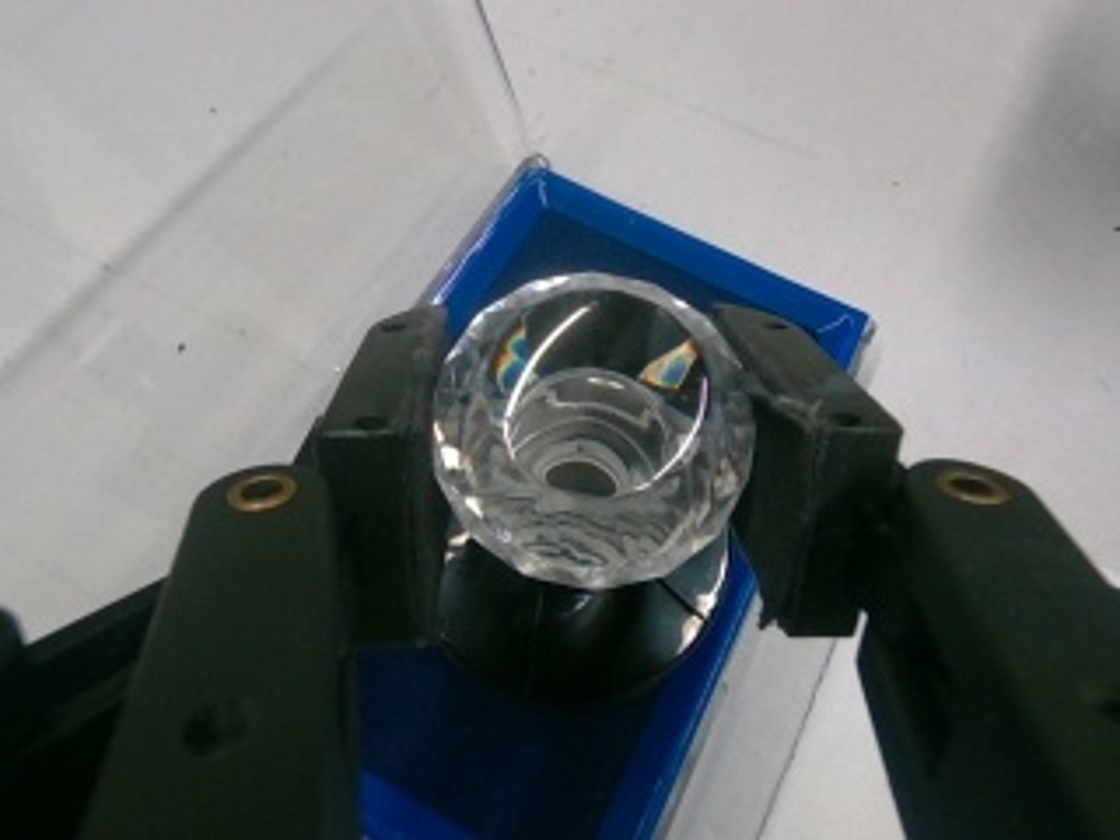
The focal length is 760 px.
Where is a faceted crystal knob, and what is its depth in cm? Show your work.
Pixel: (593, 404)
Edges: (593, 274), (593, 586)
Size in pixels = 586 - 274 = 312 px
True size ≈ 4.1 cm
Depth = focal length * true size / size in pixels = 760 * 4.1 / 312 = 10.0 cm
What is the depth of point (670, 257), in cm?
16.9
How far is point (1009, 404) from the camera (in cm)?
17.4
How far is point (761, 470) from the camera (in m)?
0.092
